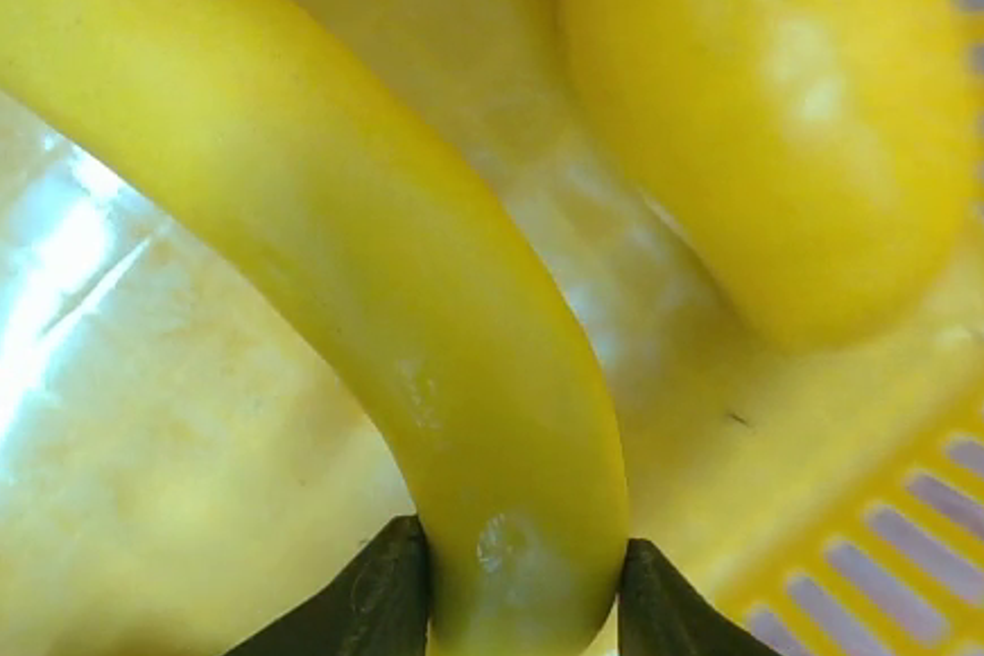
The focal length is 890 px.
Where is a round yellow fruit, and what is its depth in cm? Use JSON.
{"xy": [765, 41], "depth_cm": 14.2}
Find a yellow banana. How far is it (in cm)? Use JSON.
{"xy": [141, 41], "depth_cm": 10.4}
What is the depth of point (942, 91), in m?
0.152
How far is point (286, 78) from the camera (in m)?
0.107
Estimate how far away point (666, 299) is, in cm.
22.0
